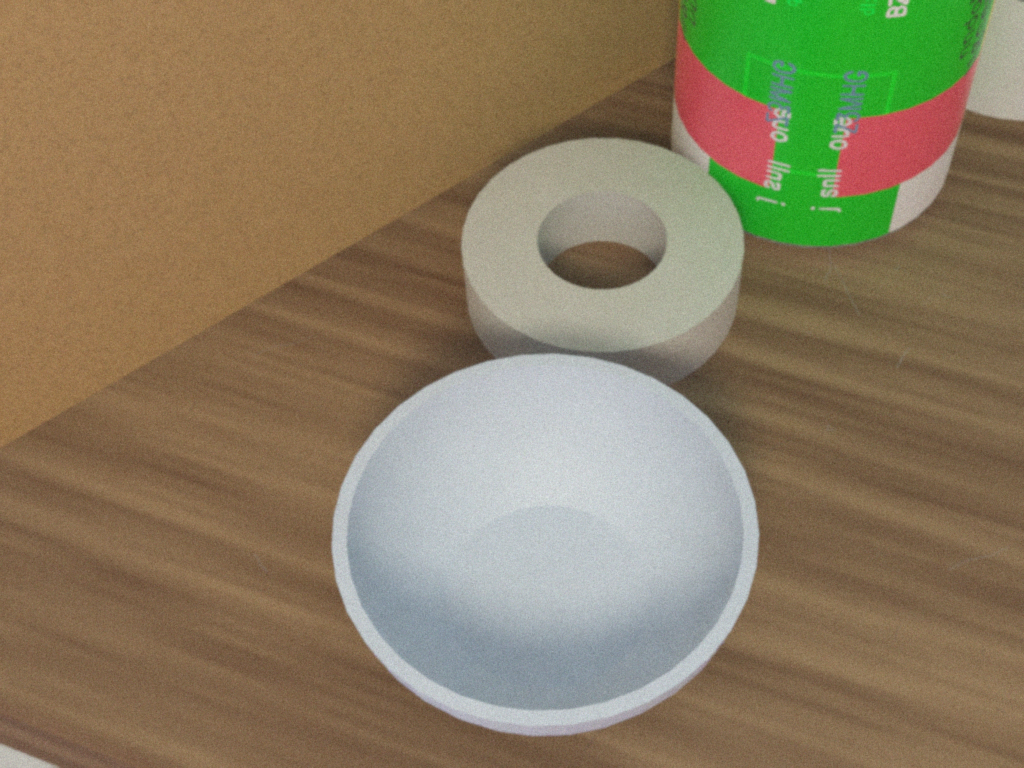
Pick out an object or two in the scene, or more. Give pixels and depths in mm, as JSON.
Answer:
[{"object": "bowl", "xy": [545, 543], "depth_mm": 336}]

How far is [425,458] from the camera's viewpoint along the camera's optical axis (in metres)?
0.33

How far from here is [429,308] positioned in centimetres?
38.2

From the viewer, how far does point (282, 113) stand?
1.141 ft

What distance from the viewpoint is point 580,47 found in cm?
40.1

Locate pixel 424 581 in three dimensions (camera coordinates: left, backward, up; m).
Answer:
(0.019, -0.328, -0.043)

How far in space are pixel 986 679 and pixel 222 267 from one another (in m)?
0.20

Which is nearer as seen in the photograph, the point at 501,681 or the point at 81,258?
the point at 501,681

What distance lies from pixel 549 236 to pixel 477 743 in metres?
0.13

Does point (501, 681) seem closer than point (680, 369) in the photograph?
Yes

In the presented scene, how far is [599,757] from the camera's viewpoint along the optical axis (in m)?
0.31

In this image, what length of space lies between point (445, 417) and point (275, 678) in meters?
0.07

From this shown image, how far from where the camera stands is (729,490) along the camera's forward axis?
1.020ft

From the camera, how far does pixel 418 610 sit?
32.2cm

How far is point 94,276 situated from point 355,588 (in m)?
0.10

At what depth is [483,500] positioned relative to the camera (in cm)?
34.0

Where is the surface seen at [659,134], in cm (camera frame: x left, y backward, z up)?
(-4.1, -41.4, 6.9)

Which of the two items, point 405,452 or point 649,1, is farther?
point 649,1
